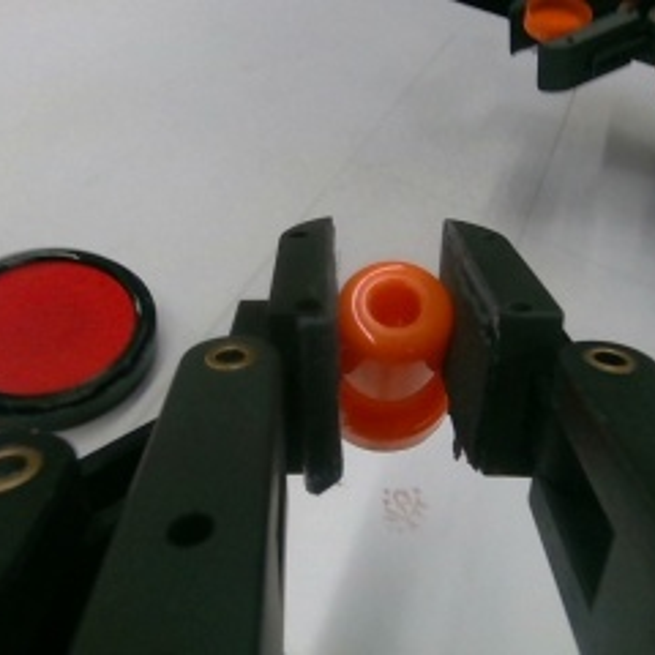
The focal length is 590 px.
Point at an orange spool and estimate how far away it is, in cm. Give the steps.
Pixel: (391, 298)
Edge pixels: (395, 263), (395, 448)
Size in pixels = 448 − 263 = 185 px
True size ≈ 3.2 cm
Distance = focal length × true size ÷ size in pixels = 590 × 3.2 ÷ 185 = 10.2 cm
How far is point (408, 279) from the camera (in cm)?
9.5
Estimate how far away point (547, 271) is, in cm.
26.9
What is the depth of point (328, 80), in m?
0.345
